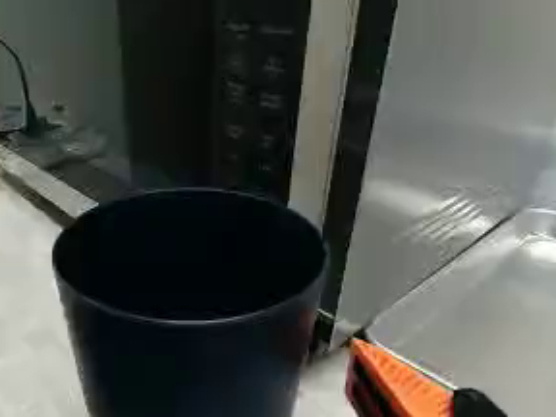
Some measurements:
Along the camera's viewing axis, the black tumbler at (x=194, y=406) is 13 cm out.
The depth of point (x=37, y=35) is 37 cm.
The camera depth at the counter at (x=27, y=365) is 30 cm.
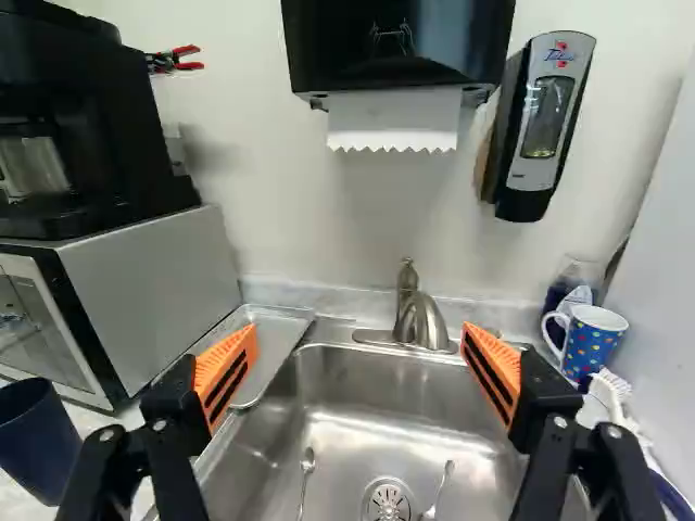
Along the camera's viewing axis, the dotted cup at (x=592, y=340) is 48 cm out.
The depth of the sink at (x=358, y=380) is 66 cm.
The camera depth at the microwave at (x=164, y=294) is 52 cm.
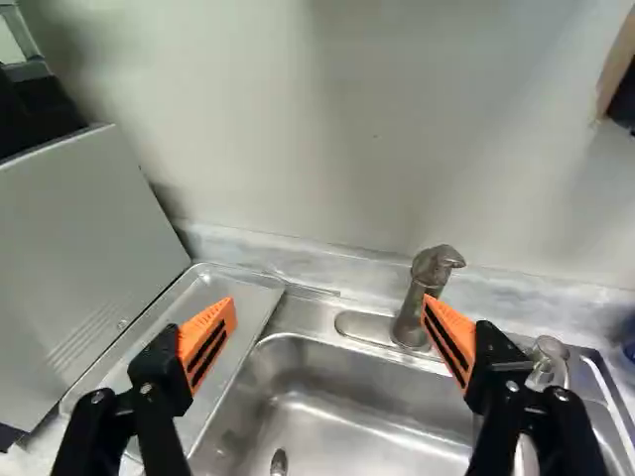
Along the camera's viewing axis, the sink at (x=336, y=413) is 50 cm out.
The depth of point (x=404, y=88) is 28 cm.
The camera depth at point (x=487, y=129) is 29 cm.
